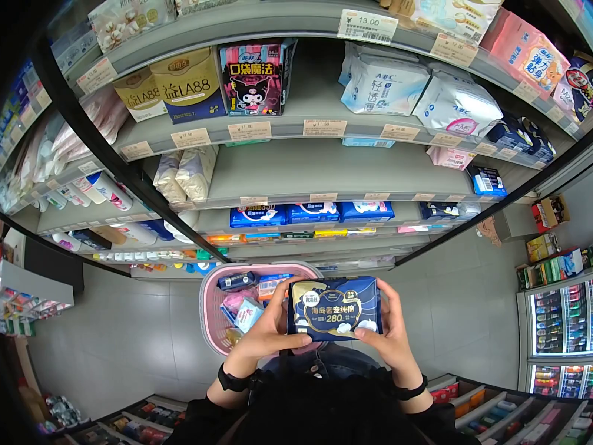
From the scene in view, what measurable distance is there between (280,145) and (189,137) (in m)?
0.274

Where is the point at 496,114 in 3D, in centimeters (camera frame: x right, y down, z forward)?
(27.9, -16.5, 20.5)

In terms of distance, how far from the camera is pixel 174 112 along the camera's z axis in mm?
262

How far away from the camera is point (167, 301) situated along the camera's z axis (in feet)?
4.315

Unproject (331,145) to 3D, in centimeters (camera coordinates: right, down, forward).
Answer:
(7.9, -18.4, 51.8)

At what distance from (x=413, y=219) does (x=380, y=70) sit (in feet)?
1.702

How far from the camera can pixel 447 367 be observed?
1.149 metres

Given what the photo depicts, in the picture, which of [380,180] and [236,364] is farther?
[380,180]

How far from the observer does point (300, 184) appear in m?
0.466

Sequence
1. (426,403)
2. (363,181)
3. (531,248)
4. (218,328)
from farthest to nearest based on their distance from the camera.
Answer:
(531,248) → (218,328) → (363,181) → (426,403)

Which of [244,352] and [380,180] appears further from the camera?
[380,180]

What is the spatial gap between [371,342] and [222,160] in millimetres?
469

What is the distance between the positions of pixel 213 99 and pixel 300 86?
14.0cm

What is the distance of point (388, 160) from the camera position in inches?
19.69

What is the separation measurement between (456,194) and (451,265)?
1213mm

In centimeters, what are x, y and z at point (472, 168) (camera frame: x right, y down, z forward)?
(48.0, -15.8, 47.9)

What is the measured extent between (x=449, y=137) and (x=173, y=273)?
1.484 metres

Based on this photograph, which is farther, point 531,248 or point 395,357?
point 531,248

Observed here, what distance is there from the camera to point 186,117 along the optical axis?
0.272 meters

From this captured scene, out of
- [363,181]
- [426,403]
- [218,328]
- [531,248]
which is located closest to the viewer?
[426,403]

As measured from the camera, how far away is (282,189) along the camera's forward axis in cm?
46.1

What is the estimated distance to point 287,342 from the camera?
0.285m

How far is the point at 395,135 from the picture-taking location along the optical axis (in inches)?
11.35
